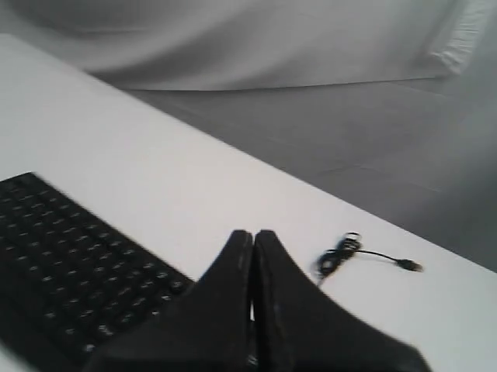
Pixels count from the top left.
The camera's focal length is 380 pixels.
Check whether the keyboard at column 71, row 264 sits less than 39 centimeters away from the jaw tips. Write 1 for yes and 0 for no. 1
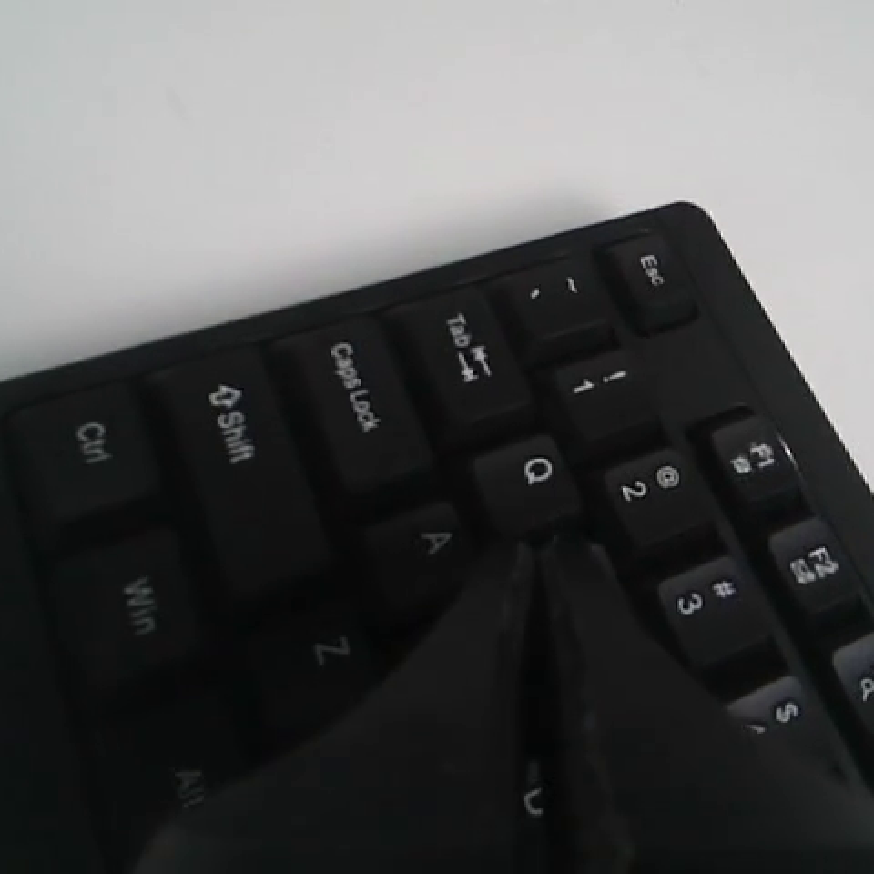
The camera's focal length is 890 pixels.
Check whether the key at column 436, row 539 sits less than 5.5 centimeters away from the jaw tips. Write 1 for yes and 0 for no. 1
